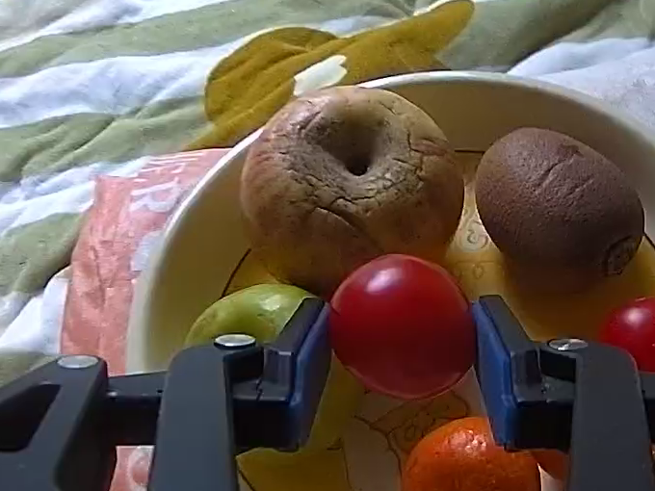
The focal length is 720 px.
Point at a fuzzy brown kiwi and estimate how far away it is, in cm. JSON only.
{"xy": [559, 221], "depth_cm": 22.3}
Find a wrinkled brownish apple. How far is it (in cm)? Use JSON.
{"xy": [349, 193], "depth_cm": 20.7}
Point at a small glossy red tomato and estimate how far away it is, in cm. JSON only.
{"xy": [402, 323], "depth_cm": 13.6}
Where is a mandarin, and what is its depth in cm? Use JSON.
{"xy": [472, 472], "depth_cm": 17.1}
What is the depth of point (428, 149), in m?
0.22
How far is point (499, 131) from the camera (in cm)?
27.4
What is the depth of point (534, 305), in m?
0.24
